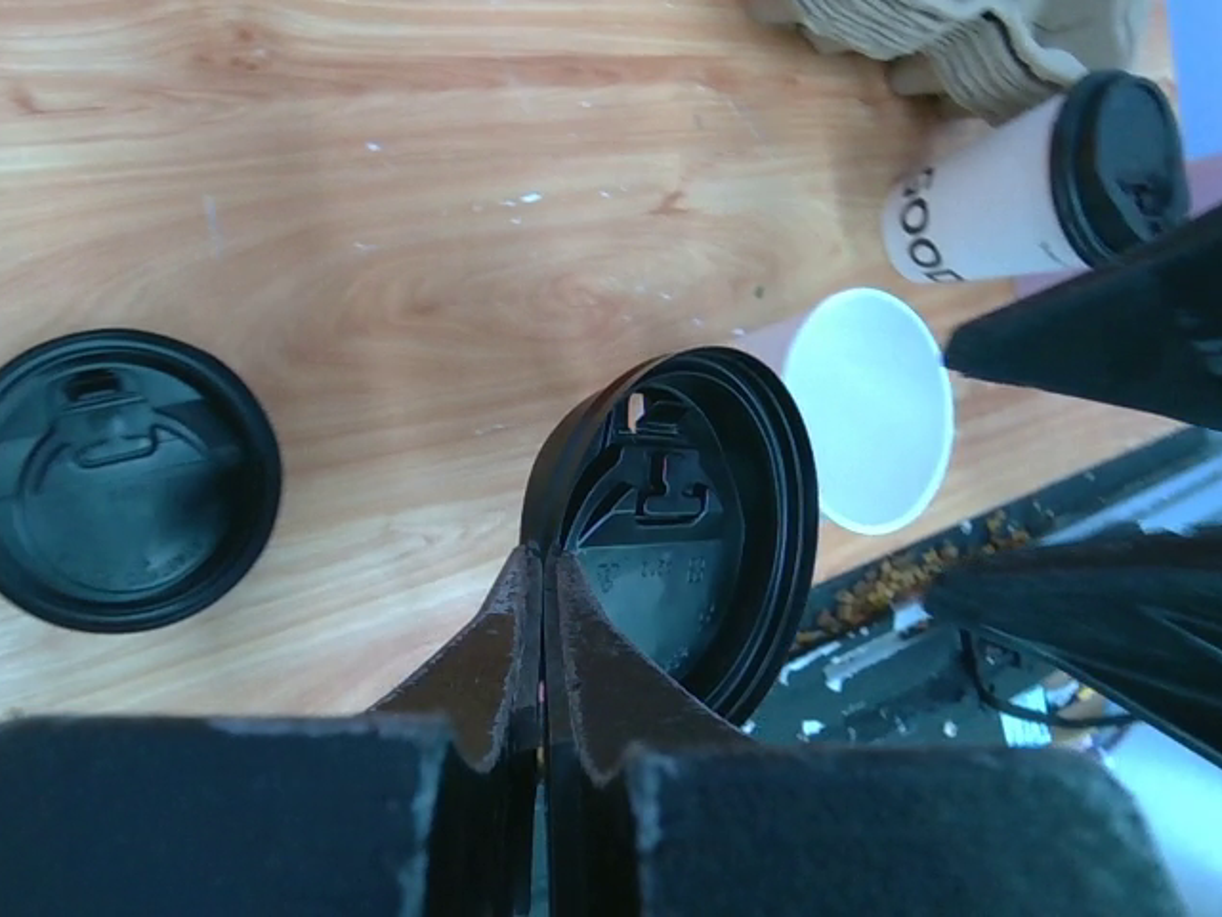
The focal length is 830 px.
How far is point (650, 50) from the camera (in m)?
0.388
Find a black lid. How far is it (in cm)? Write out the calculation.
Location: (111, 469)
Edge pixels: (114, 331), (114, 631)
Size in pixels = 631 - 331 = 300 px
Actual size ≈ 9.1 cm
Distance from the camera = focal length · actual size / size in pixels = 830 · 9.1 / 300 = 25.2 cm
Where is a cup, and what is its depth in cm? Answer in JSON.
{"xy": [1062, 191], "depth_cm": 36.3}
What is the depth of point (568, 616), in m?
0.107
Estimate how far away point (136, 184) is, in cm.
28.3
